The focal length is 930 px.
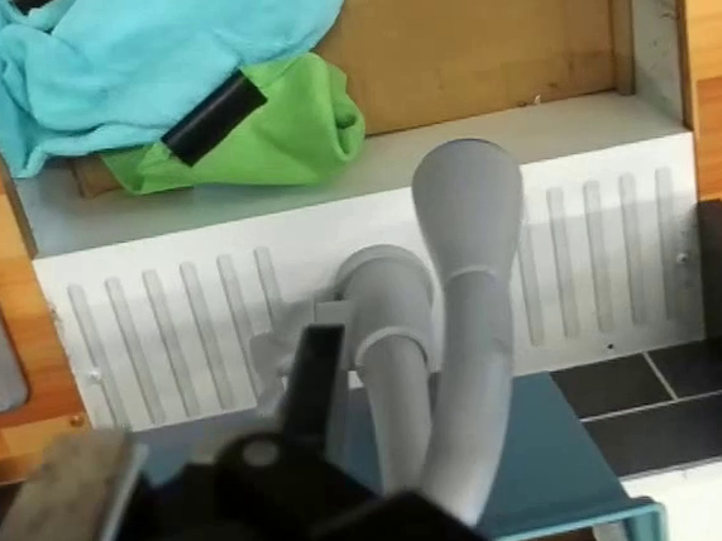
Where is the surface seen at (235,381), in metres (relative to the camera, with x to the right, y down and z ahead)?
(-0.064, 0.057, 0.491)

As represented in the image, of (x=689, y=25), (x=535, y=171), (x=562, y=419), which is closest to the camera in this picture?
(x=562, y=419)

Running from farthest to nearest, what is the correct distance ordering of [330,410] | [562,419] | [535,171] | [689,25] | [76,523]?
1. [535,171]
2. [689,25]
3. [562,419]
4. [330,410]
5. [76,523]

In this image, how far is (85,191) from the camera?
526 millimetres

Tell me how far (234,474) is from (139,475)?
11 millimetres

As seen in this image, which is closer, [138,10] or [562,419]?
[562,419]

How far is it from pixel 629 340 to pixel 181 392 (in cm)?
23.4

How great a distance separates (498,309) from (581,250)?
0.222 m

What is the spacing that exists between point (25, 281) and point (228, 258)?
96mm

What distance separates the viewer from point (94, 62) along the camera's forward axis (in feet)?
1.511

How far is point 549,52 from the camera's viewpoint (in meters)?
0.512

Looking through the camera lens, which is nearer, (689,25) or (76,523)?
(76,523)

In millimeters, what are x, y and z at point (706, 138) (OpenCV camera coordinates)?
(166, -64, 432)

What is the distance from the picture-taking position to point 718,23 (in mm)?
407

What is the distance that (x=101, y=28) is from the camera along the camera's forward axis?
46.6 centimetres

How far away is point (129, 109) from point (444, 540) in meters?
0.378

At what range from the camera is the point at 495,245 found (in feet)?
0.854

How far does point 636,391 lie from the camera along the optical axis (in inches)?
17.70

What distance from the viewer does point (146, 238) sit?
1.515 ft

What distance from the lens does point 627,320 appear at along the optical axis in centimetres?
47.1

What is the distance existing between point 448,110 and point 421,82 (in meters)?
0.022

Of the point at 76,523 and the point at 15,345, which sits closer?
the point at 76,523

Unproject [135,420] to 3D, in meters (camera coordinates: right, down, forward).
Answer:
(-0.116, 0.078, 0.497)
